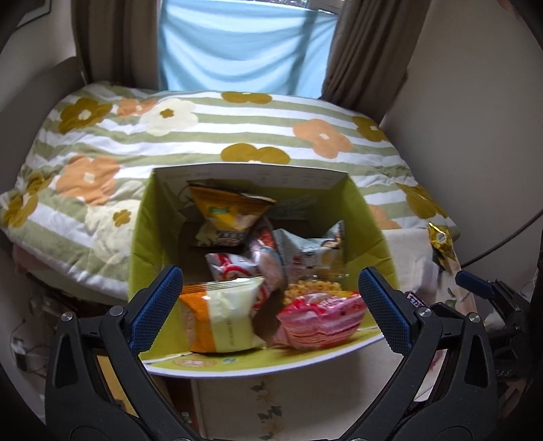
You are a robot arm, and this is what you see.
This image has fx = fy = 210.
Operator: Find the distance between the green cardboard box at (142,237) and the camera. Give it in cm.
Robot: 21.3 centimeters
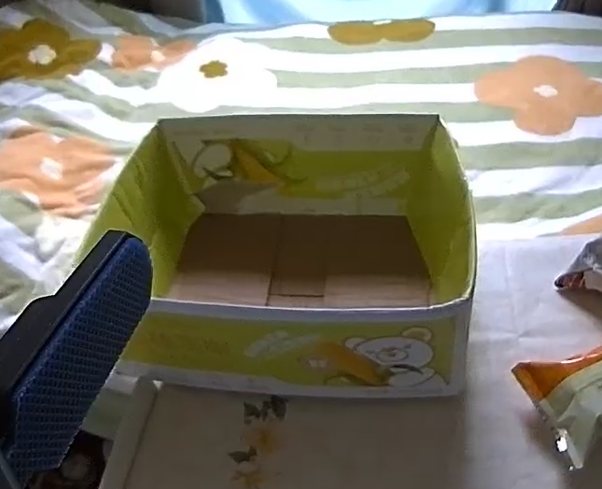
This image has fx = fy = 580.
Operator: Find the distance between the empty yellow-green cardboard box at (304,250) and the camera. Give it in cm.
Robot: 61.0 centimeters
